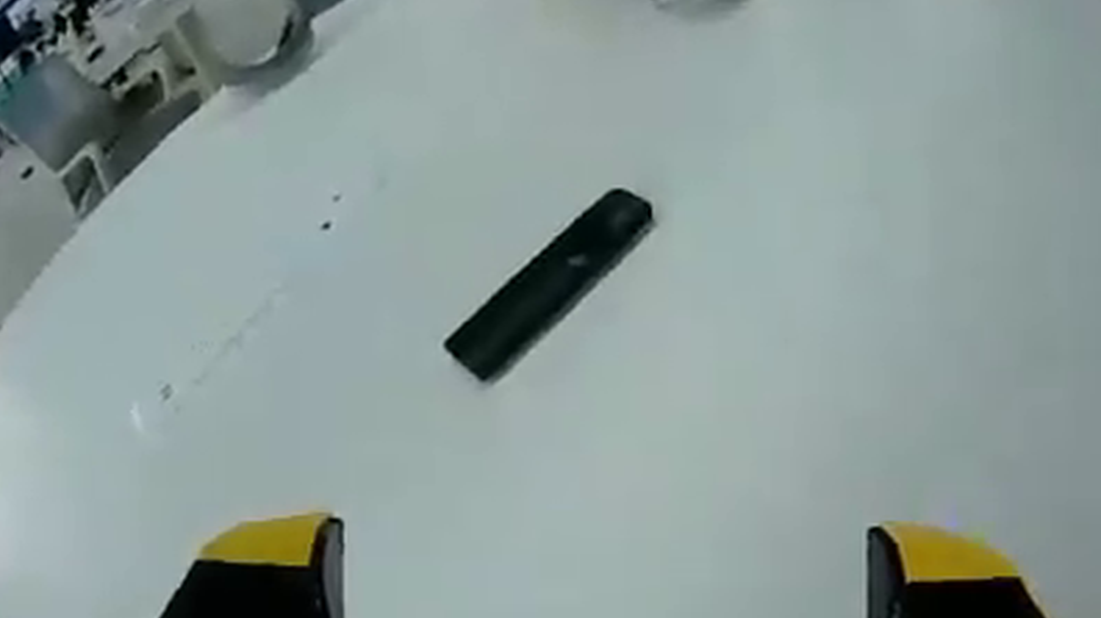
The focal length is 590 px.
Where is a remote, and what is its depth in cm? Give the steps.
Position in the image: (550, 281)
Endpoints: (466, 368), (637, 197)
Apparent size = √((637 − 466)² + (368 − 197)²) = 242 px
True size ≈ 15.1 cm
Distance = focal length × true size / apparent size = 590 × 15.1 / 242 = 36.8 cm
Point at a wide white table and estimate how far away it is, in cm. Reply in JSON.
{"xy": [858, 245], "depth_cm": 32.6}
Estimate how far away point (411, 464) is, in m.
0.292
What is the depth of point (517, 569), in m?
0.242
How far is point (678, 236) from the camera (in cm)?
36.3
